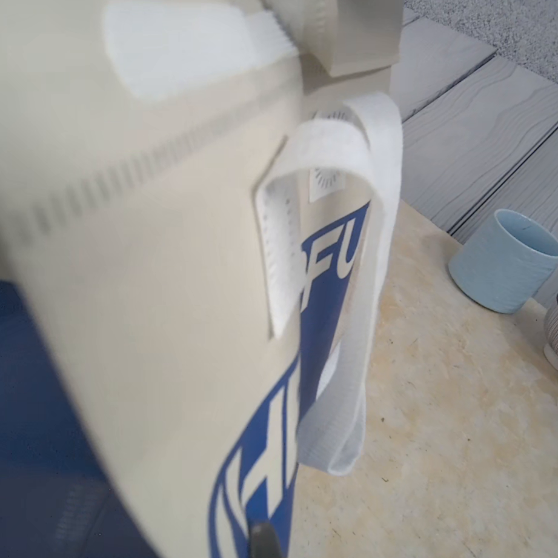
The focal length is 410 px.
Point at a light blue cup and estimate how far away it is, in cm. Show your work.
Position in the image: (501, 266)
Endpoints: (473, 299), (538, 224)
Size in the image = sqrt((538 - 473)^2 + (299 - 224)^2) = 99 px
Actual size ≈ 12.3 cm
Depth = focal length * actual size / size in the image = 410 * 12.3 / 99 = 50.9 cm
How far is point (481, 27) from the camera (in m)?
0.575
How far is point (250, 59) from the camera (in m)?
0.065
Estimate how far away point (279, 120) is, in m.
0.074
